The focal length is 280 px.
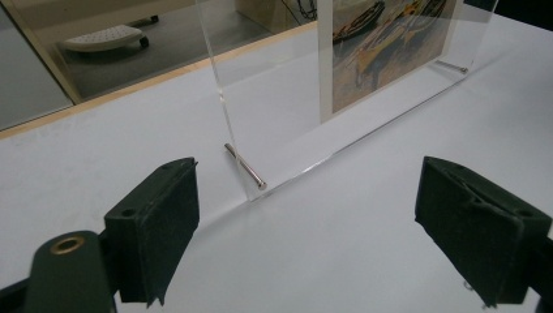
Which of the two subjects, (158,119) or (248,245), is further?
(158,119)

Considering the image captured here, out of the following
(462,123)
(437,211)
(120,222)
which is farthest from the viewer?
(462,123)

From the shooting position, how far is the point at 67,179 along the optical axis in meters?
0.273

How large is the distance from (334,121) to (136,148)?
0.216 m

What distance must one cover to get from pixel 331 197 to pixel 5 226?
0.924 ft

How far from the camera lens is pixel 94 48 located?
150.7 cm

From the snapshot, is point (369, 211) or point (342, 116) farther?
point (342, 116)

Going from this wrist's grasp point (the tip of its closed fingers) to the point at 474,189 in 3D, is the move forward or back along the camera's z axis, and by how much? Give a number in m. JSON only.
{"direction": "back", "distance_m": 0.040}

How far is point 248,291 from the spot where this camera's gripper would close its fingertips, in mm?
129

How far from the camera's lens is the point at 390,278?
0.673ft

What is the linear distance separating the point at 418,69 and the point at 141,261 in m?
0.314

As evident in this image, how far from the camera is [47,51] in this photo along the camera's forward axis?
3.534 ft

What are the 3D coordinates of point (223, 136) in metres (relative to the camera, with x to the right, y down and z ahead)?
(-0.058, -0.022, 0.307)

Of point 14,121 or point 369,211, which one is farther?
point 14,121

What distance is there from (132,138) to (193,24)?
180.1cm

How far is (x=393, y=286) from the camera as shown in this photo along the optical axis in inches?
7.93

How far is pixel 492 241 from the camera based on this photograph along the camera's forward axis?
67mm

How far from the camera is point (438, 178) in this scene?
8.5 centimetres

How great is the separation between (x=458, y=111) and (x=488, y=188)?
11.80 inches

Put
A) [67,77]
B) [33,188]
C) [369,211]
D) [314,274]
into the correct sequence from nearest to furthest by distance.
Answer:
1. [314,274]
2. [369,211]
3. [33,188]
4. [67,77]

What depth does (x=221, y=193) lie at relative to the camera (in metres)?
0.258

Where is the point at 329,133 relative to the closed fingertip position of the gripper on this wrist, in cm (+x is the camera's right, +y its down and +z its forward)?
(4.7, -3.2, 19.3)

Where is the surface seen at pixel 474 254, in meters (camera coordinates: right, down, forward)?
(0.051, 0.026, 0.073)

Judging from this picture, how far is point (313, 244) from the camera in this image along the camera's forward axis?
0.734ft

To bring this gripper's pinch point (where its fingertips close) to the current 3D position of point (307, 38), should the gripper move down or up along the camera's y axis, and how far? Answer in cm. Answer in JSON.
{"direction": "up", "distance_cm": 9.4}

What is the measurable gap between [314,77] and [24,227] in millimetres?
276

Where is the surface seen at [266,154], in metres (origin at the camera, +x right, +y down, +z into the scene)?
(-0.010, -0.002, 0.289)
